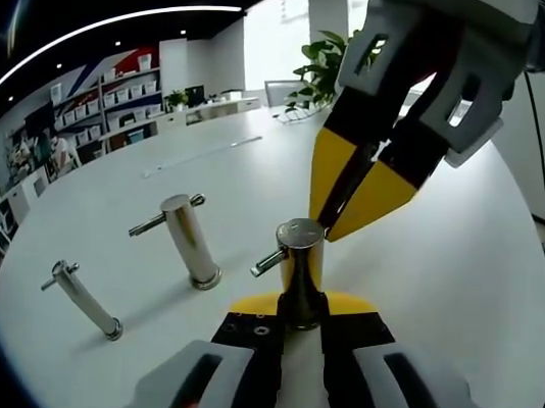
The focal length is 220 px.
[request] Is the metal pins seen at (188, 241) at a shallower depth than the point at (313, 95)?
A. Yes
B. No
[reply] A.
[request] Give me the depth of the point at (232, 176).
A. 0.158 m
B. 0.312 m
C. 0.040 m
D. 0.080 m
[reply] B.
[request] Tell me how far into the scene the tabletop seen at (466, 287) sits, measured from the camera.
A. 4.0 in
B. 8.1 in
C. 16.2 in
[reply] A.
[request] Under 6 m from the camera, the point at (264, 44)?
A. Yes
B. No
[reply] A.
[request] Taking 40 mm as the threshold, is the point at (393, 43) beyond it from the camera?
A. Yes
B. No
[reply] A.
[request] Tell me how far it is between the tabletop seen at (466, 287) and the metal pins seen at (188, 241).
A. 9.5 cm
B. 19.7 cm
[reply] B.
